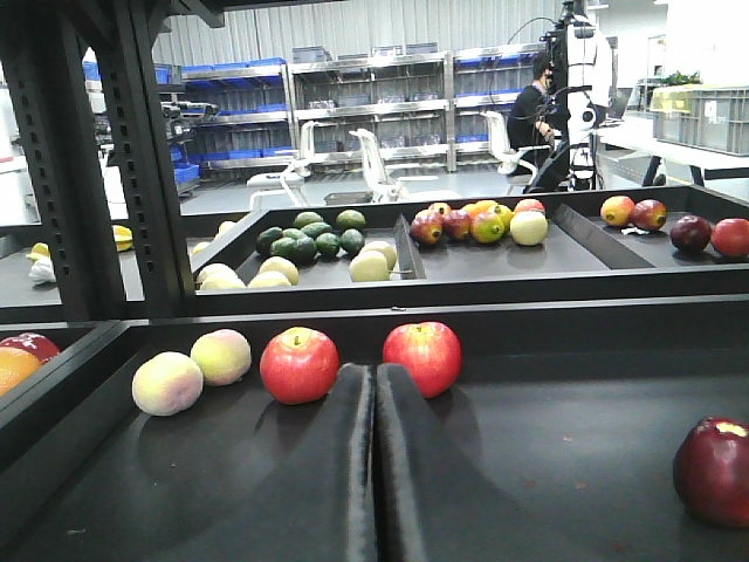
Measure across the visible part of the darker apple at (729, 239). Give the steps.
Actual size ~ 7.4 cm
Endpoints: (729, 218), (729, 256)
Apparent size = 256 - 218 = 38 px
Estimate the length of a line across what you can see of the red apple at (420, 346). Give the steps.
Actual size ~ 9.7 cm
Endpoints: (397, 326), (455, 378)
Apparent size = sqrt((455 - 397)**2 + (378 - 326)**2) = 78 px
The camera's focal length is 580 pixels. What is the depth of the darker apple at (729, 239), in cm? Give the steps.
Depth = focal length * actual size / apparent size = 580 * 7.4 / 38 = 112.9 cm
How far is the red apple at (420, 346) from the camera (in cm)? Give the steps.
Depth = focal length * actual size / apparent size = 580 * 9.7 / 78 = 72.1 cm
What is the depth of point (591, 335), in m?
0.800
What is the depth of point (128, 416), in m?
0.732
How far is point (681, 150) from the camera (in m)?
2.241
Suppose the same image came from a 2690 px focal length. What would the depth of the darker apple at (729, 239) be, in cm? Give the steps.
Depth = focal length * actual size / apparent size = 2690 * 7.4 / 38 = 523.8 cm
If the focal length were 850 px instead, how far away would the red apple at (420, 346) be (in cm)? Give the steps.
Depth = focal length * actual size / apparent size = 850 * 9.7 / 78 = 105.7 cm
